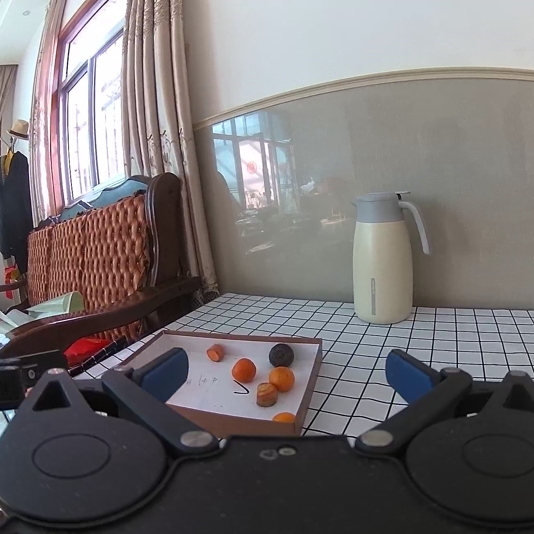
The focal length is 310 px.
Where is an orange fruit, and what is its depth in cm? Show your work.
Pixel: (280, 377)
Edge pixels: (273, 369), (291, 388)
Size in the image = √((291 - 273)² + (388 - 369)²) = 26 px
True size ≈ 4.0 cm
Depth = focal length × true size / size in the image = 310 × 4.0 / 26 = 47.7 cm
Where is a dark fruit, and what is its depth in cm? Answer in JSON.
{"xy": [280, 356], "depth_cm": 50.7}
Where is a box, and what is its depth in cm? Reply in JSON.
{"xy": [212, 399], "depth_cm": 44.2}
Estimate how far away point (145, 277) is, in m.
0.853
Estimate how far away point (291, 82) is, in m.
0.715
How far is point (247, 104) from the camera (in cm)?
78.0
